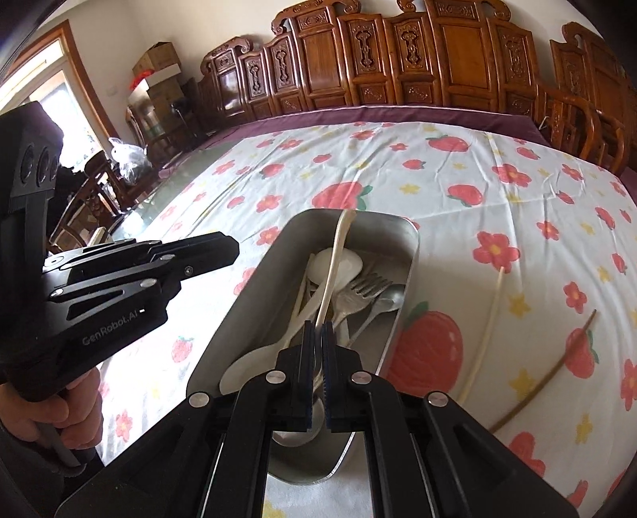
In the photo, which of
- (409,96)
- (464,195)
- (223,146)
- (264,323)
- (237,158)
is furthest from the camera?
(409,96)

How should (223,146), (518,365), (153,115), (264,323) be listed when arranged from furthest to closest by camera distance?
(153,115)
(223,146)
(264,323)
(518,365)

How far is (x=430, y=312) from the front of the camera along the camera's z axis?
0.624ft

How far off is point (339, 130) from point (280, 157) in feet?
0.500

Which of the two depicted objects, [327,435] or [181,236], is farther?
[181,236]

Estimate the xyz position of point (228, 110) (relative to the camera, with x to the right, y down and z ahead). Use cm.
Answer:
(-61.7, -110.1, 137.4)

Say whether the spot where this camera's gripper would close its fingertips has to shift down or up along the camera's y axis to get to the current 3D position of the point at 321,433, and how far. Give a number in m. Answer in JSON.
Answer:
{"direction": "down", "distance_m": 0.087}

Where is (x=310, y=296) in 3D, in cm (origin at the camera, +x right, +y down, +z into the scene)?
(-0.6, 2.6, 23.0)

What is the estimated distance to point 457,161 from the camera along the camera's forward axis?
315 millimetres

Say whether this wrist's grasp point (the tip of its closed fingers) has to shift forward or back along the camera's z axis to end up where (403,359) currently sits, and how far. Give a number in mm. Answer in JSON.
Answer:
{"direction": "forward", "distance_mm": 44}

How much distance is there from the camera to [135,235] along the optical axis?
19.48 inches

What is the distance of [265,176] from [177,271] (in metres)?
0.375

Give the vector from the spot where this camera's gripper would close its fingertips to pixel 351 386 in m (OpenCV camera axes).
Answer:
(0.010, 0.003, -0.055)

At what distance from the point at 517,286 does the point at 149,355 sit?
416mm

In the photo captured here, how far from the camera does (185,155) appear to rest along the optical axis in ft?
4.054

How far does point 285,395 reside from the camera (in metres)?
0.076

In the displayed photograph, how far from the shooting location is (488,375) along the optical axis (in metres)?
0.141

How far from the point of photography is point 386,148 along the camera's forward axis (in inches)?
15.21

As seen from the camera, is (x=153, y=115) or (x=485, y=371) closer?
(x=485, y=371)

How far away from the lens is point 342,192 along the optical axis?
0.331 meters

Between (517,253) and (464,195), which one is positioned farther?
(464,195)

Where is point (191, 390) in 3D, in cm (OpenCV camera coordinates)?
(-9.2, 8.9, 14.7)

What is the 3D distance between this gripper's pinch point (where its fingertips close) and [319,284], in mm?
90

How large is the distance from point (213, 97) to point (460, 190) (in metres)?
1.823

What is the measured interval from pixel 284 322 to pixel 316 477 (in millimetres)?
139

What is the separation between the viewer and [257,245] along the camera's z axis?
30.9cm
